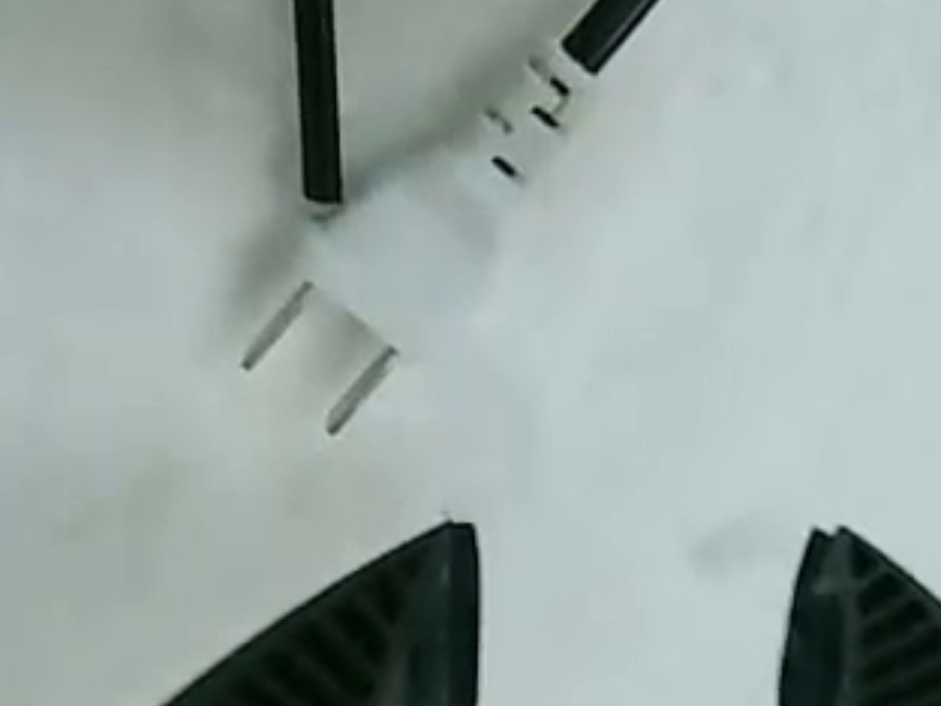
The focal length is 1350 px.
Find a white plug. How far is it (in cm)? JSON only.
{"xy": [407, 253], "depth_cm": 16.8}
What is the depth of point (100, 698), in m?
0.187
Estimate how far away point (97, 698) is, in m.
0.187
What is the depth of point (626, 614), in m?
0.184
